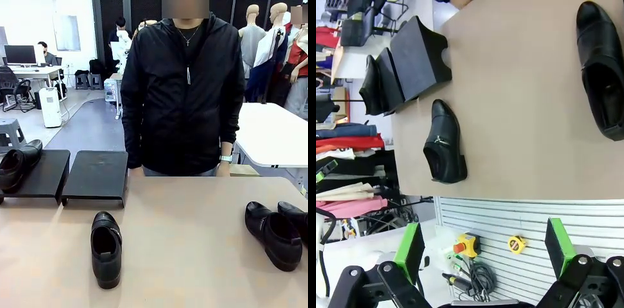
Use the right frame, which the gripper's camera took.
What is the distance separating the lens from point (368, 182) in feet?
6.053

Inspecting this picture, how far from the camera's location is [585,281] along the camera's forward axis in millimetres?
85

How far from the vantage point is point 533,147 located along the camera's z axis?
20.25 inches

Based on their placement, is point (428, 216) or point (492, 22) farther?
point (428, 216)

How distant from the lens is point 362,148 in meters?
1.790

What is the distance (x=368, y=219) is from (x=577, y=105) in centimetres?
349.4

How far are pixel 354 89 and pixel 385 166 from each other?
163.28 inches

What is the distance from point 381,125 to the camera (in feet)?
11.811

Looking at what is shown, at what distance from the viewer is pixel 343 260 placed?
1.520 m

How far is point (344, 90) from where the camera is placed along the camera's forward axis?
555.5cm

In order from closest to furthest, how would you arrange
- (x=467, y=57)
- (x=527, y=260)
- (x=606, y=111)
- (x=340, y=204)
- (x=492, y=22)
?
(x=606, y=111), (x=492, y=22), (x=467, y=57), (x=527, y=260), (x=340, y=204)

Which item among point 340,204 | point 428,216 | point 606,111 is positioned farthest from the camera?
point 428,216

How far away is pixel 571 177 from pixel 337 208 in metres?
1.740

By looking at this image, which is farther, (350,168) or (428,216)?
(428,216)

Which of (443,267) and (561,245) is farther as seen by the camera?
(443,267)

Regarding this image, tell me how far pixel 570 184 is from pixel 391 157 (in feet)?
5.900

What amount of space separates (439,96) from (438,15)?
2.009 m

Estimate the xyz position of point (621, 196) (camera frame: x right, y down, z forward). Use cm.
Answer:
(28.2, 7.9, 36.8)

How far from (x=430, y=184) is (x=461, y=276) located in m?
0.479

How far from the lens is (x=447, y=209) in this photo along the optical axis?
3.408 ft

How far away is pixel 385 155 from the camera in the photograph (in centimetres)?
197.5

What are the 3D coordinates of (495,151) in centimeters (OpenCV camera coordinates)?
(6.5, -0.7, 60.6)

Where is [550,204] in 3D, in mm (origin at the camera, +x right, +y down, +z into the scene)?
(233, 147, 637)
